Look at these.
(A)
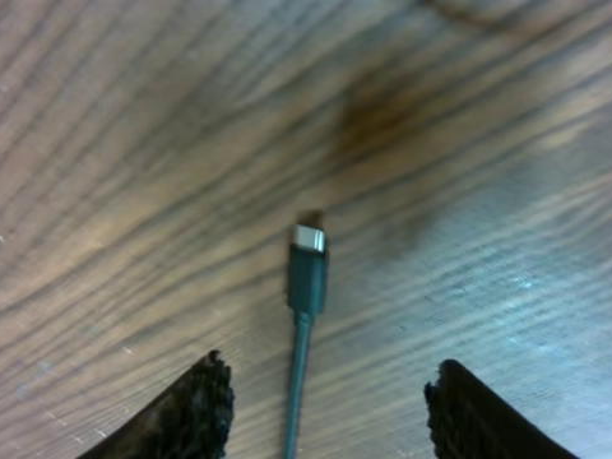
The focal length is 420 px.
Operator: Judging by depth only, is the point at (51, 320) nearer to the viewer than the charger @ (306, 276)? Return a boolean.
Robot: False
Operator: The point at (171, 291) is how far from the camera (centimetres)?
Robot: The depth is 14 cm.
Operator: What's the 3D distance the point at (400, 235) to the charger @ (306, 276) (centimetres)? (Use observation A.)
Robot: About 3 cm, straight-line.
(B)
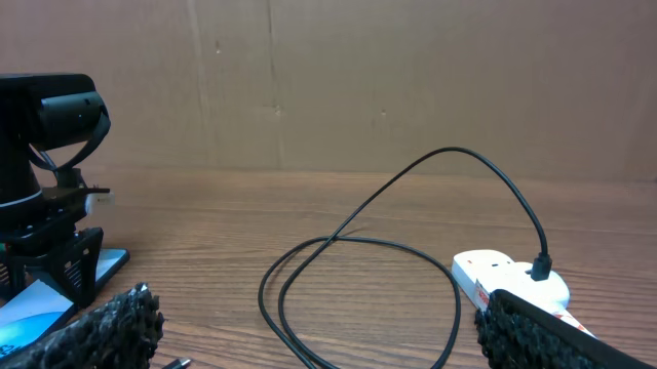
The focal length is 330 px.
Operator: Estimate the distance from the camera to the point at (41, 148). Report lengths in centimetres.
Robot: The point at (41, 148) sits about 29 cm away.
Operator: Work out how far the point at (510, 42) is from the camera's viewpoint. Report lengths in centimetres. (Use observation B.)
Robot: Around 51 cm.
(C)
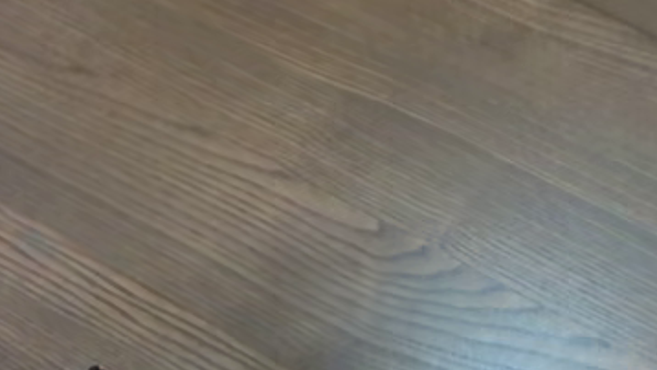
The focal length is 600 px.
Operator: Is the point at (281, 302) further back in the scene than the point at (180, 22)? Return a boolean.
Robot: False
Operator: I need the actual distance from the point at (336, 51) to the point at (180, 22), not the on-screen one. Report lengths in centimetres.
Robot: Best guess: 13 cm.
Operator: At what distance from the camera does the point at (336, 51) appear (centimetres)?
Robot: It's 49 cm away.
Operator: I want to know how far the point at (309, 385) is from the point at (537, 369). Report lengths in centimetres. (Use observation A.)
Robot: roughly 8 cm
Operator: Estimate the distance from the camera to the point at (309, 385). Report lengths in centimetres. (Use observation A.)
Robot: Roughly 15 cm.
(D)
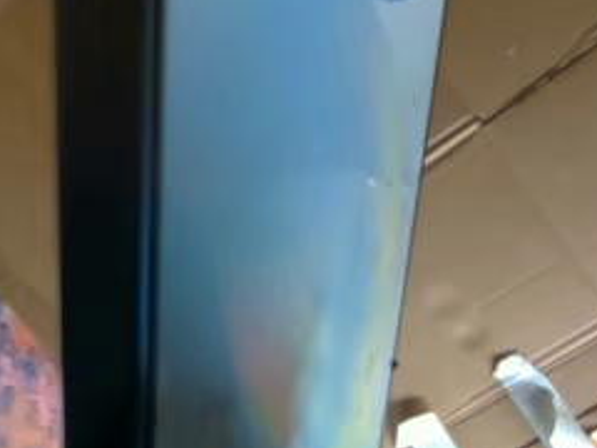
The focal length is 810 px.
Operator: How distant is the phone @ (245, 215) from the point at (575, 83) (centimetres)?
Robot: Close to 93 cm.
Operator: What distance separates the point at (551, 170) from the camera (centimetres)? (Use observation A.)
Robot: About 10 cm.
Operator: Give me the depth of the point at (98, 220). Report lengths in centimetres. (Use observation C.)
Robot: About 45 cm.
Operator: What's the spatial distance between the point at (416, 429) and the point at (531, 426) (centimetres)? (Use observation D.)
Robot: Roughly 15 cm.
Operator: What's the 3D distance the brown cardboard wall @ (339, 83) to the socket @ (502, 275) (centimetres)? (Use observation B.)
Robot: Just about 40 cm.
